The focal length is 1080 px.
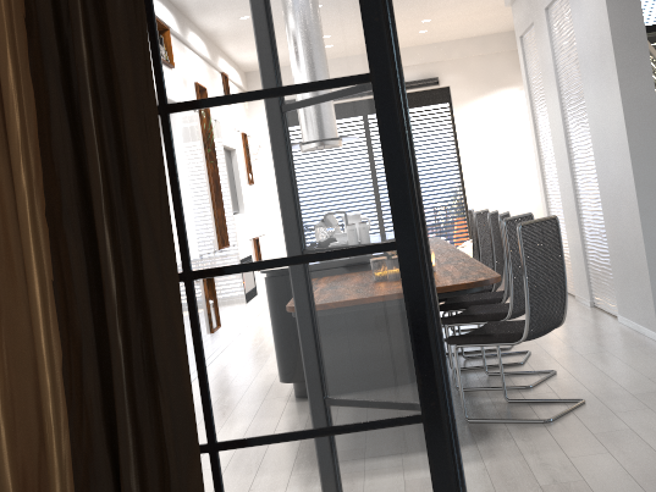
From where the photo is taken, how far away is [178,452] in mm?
2893

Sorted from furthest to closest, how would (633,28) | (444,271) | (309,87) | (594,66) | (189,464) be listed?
(594,66) → (633,28) → (444,271) → (309,87) → (189,464)

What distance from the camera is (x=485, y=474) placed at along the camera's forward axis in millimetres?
4755

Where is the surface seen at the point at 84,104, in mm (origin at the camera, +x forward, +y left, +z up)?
(2918, 660, 385)

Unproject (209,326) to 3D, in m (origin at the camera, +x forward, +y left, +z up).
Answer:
(3.31, 0.36, -0.24)

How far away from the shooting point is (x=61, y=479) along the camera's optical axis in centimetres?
298

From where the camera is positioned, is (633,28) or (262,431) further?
(633,28)

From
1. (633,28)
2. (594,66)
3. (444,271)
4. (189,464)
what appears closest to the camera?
(189,464)

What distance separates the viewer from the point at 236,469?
3.33m

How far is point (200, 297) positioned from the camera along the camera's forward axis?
3306 millimetres

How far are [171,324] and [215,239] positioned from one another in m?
0.47

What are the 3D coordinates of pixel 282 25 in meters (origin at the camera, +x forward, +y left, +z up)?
(3.26, 0.14, 0.67)

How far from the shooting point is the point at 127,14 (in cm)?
292

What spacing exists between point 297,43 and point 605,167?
17.7ft

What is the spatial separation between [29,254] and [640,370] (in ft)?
14.8

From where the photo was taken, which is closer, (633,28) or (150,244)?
(150,244)

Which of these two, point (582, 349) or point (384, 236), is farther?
point (582, 349)

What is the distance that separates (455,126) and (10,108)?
43.4ft

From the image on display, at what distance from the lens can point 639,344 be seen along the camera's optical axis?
741 centimetres

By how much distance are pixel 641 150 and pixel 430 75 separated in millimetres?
8555

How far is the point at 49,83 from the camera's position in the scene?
297 cm

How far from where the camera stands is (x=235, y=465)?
10.9ft

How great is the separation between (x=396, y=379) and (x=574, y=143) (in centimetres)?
653
